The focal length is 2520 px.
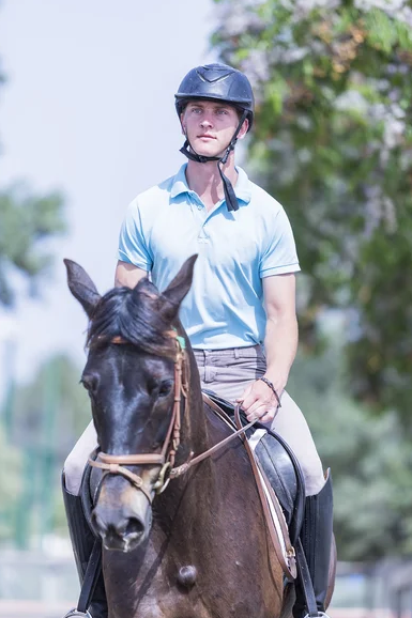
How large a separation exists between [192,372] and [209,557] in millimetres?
951

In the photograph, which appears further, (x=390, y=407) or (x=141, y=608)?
(x=390, y=407)

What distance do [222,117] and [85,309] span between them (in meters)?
2.65

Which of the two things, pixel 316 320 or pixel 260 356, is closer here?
pixel 260 356

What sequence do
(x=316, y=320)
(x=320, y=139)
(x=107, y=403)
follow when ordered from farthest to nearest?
(x=316, y=320)
(x=320, y=139)
(x=107, y=403)

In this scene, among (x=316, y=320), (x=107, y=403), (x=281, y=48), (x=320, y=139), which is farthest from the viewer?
(x=316, y=320)

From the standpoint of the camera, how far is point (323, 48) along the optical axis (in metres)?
26.6

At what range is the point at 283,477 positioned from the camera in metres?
12.6

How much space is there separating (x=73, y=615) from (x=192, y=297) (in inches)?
65.2

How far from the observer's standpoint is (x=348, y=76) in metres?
27.5

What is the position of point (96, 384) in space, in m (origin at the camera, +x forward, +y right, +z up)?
(9.77, -0.42, -0.29)

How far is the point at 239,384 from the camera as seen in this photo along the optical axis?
1272 centimetres

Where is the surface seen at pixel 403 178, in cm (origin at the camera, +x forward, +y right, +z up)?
(3175, 249, 165)

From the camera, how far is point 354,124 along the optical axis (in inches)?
1416

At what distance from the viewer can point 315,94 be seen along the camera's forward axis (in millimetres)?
28187

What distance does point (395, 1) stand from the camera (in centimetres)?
2420

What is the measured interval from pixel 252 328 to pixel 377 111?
16.1 meters

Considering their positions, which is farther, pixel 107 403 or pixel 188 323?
pixel 188 323

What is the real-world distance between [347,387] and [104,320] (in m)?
36.6

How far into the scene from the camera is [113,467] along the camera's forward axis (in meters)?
9.50

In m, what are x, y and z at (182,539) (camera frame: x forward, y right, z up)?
(11.07, -0.10, -1.01)

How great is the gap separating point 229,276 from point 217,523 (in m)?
1.51

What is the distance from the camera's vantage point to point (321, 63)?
88.2 feet
